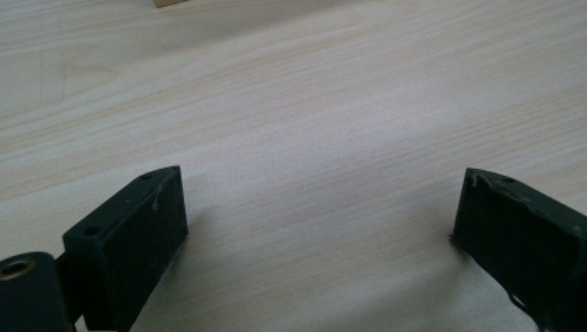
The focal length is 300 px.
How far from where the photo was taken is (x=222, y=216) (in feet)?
0.322

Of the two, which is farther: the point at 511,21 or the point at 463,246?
the point at 511,21

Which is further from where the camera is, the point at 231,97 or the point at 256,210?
the point at 231,97

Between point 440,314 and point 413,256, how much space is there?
0.017 m

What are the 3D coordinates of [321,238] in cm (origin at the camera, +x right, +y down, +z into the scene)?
(0.9, 2.3, 9.5)

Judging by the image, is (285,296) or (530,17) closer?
(285,296)

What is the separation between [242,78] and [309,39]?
0.122 feet

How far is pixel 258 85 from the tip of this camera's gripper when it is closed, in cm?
4.9

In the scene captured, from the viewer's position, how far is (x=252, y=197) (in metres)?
0.101

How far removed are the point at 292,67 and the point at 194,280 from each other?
0.300 ft

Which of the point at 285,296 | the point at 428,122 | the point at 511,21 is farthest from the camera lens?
the point at 511,21

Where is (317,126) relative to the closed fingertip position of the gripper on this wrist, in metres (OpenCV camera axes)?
(0.000, -0.023, 0.001)

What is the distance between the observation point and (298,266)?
3.60 inches

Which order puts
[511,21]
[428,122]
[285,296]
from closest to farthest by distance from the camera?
1. [285,296]
2. [428,122]
3. [511,21]

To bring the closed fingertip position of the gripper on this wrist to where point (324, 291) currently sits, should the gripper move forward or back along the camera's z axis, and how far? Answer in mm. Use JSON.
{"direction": "back", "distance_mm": 24}

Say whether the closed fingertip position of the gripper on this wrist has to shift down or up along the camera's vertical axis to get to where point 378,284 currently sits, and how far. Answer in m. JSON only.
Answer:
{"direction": "down", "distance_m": 0.028}

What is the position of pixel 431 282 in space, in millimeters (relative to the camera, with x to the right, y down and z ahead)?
(41, 35, 90)

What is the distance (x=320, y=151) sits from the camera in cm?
10.9

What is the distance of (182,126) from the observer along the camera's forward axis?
0.115m

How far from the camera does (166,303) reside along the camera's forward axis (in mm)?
87

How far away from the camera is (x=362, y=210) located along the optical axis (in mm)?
99

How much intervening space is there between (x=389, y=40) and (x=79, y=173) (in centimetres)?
13.8

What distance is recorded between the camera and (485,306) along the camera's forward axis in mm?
87

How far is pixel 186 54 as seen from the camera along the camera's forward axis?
13.3 centimetres

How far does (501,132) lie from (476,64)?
36mm

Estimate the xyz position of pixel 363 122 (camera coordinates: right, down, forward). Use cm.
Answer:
(2.7, -1.7, 11.5)

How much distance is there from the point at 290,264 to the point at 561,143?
4.33 inches
